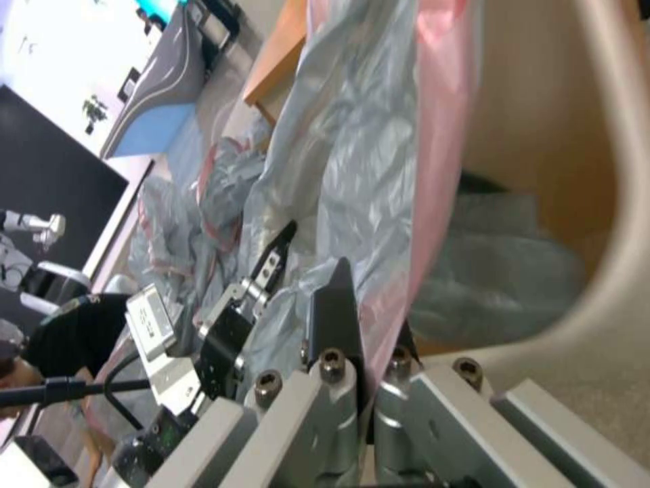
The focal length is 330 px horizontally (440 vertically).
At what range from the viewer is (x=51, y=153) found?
3717mm

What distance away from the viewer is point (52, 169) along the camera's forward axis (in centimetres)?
371.1

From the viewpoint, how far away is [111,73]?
419.2 centimetres

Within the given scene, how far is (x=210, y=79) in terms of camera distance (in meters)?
4.819

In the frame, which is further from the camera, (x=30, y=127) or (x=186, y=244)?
(x=30, y=127)

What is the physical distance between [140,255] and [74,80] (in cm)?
407.3

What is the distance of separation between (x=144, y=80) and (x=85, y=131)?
33.28 inches

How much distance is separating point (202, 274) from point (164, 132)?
4458 millimetres

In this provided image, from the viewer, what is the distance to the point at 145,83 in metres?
4.266

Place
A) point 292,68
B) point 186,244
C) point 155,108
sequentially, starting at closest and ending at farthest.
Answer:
point 292,68, point 186,244, point 155,108

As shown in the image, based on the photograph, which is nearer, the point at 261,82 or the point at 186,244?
the point at 261,82

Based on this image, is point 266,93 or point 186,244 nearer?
point 266,93

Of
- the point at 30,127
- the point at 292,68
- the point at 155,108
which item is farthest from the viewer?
the point at 155,108

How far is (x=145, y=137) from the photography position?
4571mm

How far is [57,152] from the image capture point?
12.304 feet

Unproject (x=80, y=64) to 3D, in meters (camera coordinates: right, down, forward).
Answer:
(-2.966, -1.626, 3.952)

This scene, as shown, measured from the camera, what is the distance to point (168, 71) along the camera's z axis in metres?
4.408

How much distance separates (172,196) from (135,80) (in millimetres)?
4152

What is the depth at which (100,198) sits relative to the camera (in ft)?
13.514

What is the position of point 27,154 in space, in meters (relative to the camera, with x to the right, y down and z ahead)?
(-3.245, -0.730, 3.559)

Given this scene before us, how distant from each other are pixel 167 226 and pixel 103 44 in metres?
4.274

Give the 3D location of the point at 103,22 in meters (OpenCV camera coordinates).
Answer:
(-2.790, -2.088, 4.115)

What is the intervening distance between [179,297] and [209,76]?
15.239 feet
